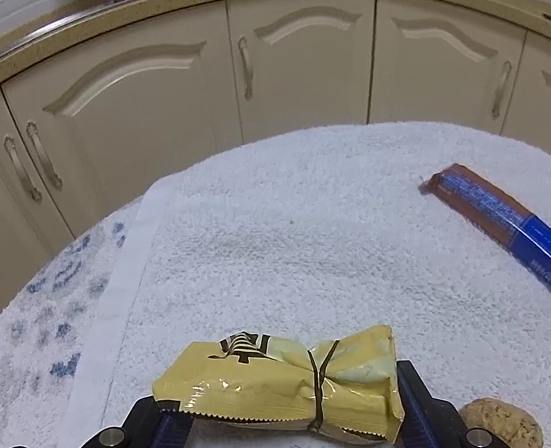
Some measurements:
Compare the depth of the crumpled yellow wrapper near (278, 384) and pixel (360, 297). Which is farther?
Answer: pixel (360, 297)
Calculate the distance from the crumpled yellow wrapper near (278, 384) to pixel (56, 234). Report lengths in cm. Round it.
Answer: around 68 cm
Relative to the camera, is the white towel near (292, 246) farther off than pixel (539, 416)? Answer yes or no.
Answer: yes
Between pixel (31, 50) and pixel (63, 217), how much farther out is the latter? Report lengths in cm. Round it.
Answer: around 18 cm
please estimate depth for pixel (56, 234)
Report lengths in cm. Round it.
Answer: around 61 cm
